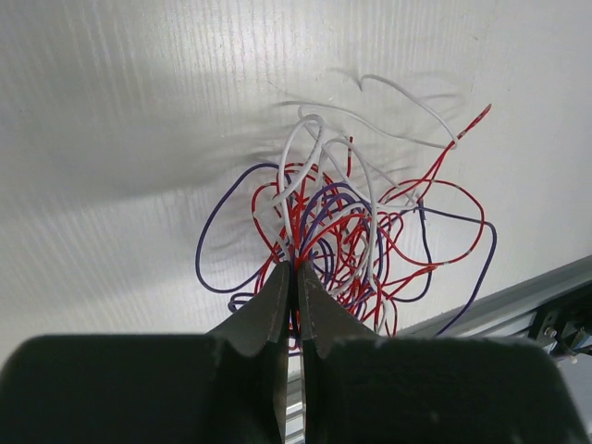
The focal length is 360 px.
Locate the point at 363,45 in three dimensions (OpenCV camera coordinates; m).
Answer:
(0.032, -0.091, 0.181)

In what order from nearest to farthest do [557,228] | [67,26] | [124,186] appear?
[67,26]
[124,186]
[557,228]

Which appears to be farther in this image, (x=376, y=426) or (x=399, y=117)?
(x=399, y=117)

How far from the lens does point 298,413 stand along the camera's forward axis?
1.013 feet

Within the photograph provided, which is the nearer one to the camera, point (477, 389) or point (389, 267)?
point (477, 389)

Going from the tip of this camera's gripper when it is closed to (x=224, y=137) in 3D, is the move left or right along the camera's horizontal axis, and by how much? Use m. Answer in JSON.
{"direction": "left", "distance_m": 0.034}

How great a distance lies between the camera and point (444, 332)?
0.347m

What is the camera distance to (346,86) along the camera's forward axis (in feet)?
0.614

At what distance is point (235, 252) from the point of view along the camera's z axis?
208 millimetres

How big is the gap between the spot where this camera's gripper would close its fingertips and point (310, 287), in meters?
0.039

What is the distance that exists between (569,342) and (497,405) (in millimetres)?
552

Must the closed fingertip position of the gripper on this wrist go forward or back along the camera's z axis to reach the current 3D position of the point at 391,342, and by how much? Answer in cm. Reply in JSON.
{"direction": "back", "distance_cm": 11.6}

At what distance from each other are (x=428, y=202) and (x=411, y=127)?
0.060 meters

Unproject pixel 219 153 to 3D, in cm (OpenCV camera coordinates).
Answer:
(-3.8, -3.6, 17.7)

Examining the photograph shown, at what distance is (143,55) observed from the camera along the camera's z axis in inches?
5.76

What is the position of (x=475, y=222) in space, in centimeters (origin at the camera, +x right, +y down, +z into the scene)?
(14.0, -0.4, 28.5)

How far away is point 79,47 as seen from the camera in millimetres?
136

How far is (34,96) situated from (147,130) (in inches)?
1.64

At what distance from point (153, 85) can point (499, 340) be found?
160 millimetres

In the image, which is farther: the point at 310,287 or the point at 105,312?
the point at 105,312

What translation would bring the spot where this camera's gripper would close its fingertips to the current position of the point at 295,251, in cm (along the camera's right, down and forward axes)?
(0.0, -0.7, 0.5)

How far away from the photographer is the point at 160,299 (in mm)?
203

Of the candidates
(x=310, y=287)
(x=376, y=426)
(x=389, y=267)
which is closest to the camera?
(x=376, y=426)

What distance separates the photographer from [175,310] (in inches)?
8.28

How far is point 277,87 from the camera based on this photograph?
173mm

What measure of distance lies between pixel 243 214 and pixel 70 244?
0.084m

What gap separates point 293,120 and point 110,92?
0.083 metres
